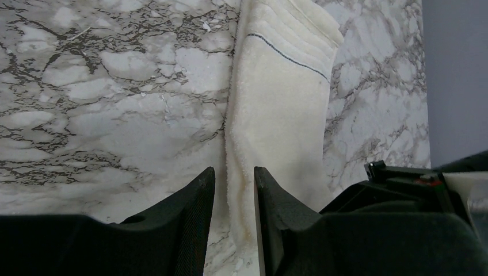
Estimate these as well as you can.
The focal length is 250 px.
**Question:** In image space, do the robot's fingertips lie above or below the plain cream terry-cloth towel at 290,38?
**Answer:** below

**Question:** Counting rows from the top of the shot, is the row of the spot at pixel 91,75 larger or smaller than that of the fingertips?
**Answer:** smaller

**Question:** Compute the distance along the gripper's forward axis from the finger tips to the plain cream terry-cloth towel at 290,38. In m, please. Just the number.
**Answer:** 0.195

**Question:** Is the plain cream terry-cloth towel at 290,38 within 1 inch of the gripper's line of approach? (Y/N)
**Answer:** N

